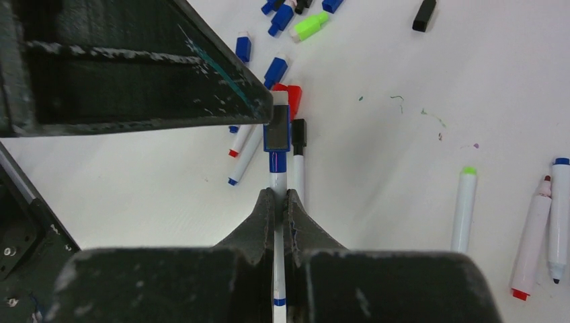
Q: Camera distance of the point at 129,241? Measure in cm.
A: 29.2 cm
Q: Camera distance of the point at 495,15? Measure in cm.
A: 24.8 cm
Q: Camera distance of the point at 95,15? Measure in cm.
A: 8.5 cm
